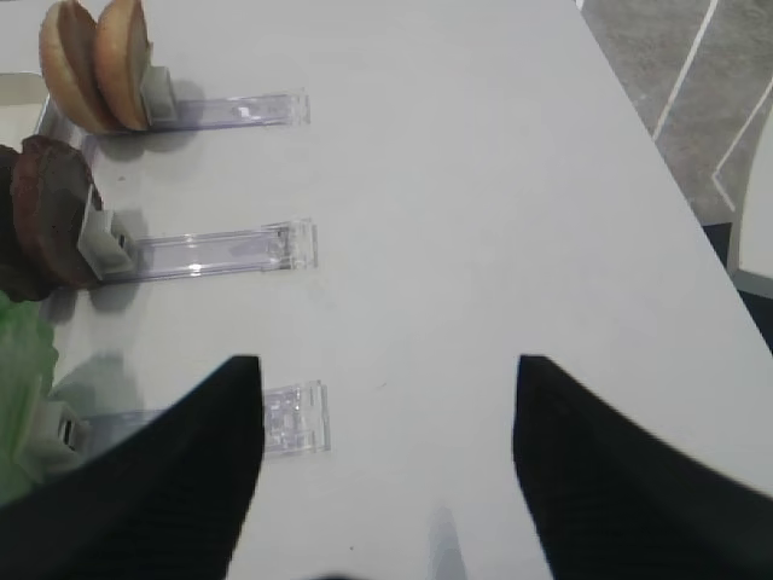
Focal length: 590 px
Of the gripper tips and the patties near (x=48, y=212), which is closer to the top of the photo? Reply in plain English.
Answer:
The patties near (x=48, y=212) is closer to the top edge than the gripper tips.
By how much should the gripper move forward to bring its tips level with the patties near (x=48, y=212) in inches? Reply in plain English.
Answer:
7.0 inches forward.
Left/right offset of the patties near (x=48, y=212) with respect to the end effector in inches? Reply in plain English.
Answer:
It comes to 6.4 inches to the left.
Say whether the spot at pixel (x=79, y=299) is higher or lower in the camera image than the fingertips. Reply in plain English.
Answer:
The spot at pixel (x=79, y=299) is higher in the camera image.
